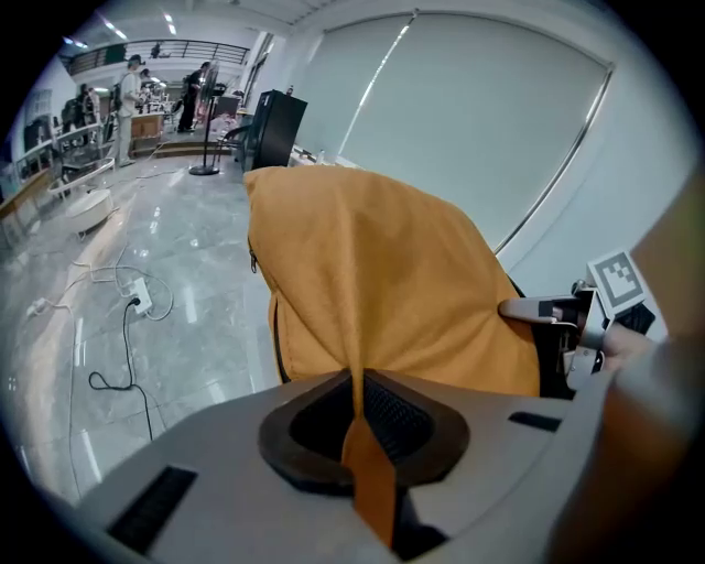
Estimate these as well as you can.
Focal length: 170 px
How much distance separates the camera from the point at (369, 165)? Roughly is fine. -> 128 centimeters
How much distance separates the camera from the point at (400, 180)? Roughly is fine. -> 114 centimeters
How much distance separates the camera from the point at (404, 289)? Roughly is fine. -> 12 centimeters
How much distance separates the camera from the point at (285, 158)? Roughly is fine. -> 143 centimeters
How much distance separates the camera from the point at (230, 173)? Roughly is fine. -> 159 centimeters
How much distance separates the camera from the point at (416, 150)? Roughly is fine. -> 97 centimeters
